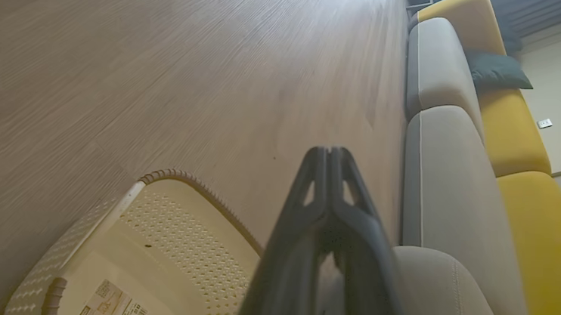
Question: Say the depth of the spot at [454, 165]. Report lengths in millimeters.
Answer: 1459 millimeters

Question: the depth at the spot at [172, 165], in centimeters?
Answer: 66.4 centimeters

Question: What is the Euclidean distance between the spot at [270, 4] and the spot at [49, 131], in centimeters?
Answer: 74.0 centimeters

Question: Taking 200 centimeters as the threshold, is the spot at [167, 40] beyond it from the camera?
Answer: No

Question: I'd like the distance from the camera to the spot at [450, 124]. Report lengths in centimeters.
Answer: 164.9 centimeters

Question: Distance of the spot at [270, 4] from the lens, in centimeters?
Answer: 107.5 centimeters

